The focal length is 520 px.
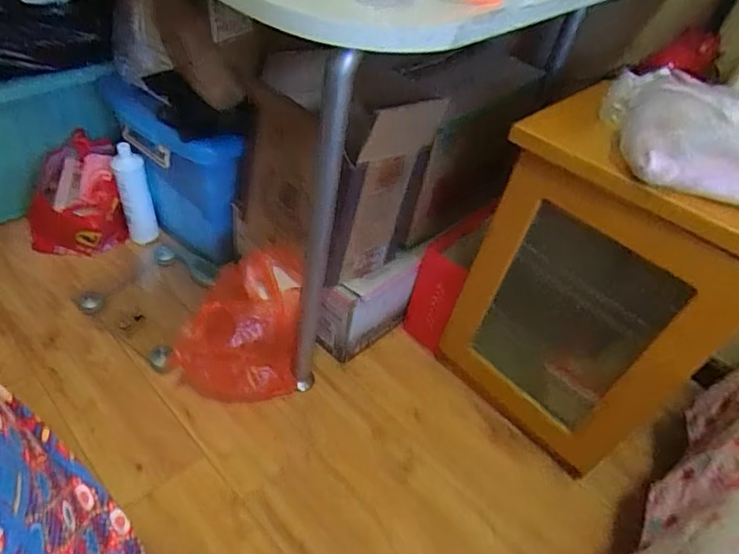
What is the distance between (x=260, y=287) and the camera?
3.299ft

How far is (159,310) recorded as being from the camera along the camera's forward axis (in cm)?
114.2

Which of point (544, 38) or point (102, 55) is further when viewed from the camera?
point (102, 55)

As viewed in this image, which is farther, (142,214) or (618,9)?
(142,214)

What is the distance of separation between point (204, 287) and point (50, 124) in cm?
53.7

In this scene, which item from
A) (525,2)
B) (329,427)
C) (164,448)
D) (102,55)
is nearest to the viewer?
(525,2)

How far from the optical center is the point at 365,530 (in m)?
0.883

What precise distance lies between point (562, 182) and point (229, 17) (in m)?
0.583

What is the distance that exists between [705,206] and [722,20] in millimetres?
407

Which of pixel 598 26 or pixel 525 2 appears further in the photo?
pixel 598 26

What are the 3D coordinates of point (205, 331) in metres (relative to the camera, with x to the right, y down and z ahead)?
(-0.299, 0.099, 0.900)

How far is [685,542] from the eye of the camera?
2.064 ft

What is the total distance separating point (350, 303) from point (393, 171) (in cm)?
26.1

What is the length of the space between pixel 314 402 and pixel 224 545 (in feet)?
1.007

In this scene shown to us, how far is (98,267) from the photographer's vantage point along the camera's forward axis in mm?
1230

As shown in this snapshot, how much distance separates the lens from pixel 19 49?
1106 mm

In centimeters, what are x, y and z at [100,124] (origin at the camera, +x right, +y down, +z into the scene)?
(-63.4, -35.7, 114.6)

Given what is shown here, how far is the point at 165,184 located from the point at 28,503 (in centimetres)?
112.0

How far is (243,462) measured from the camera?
3.027 feet

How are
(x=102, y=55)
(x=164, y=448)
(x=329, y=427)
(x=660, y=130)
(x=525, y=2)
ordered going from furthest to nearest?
1. (x=102, y=55)
2. (x=329, y=427)
3. (x=164, y=448)
4. (x=660, y=130)
5. (x=525, y=2)

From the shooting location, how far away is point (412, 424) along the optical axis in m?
1.052

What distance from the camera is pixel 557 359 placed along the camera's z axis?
94.0cm

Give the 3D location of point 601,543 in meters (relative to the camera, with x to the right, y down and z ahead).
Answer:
(0.381, 0.450, 0.937)
